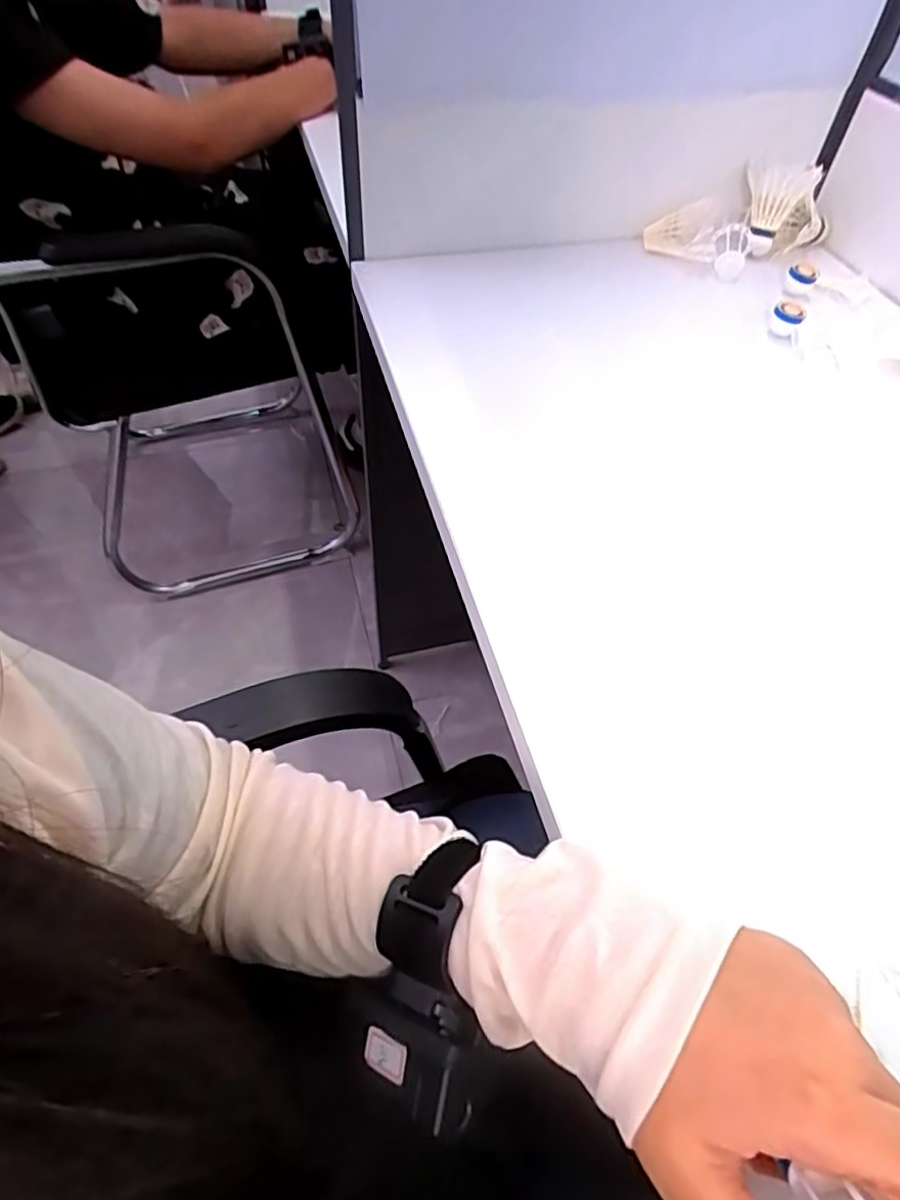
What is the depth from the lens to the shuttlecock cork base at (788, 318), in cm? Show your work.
Edges: (785, 297), (785, 339)
Actual size across the view ≈ 3.7 cm
Apparent size = 339 - 297 = 42 px
Focal length ≈ 650 px
Distance from the camera = focal length · actual size / apparent size = 650 · 3.7 / 42 = 57.3 cm
